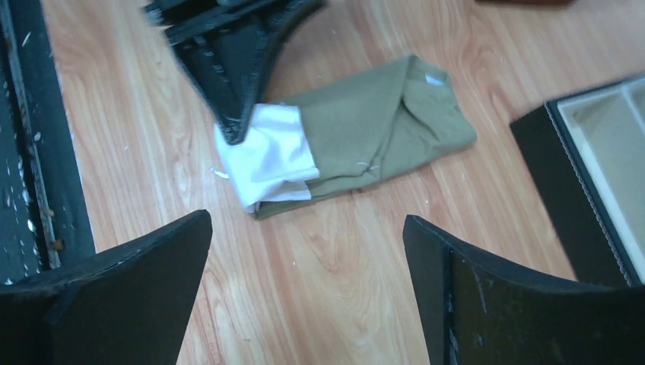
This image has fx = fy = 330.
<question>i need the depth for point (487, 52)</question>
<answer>About 30.7cm from the camera.</answer>
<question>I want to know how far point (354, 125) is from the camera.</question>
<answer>Somewhere near 27.9cm.</answer>
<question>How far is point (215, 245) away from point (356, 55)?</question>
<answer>Close to 20.3cm.</answer>
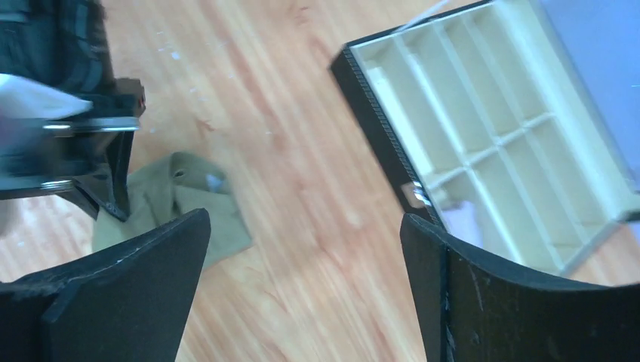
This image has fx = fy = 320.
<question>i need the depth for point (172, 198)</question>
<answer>About 28.7cm from the camera.</answer>
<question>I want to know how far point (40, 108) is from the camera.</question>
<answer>Somewhere near 12.6cm.</answer>
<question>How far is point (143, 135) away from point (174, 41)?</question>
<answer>Close to 10.1cm.</answer>
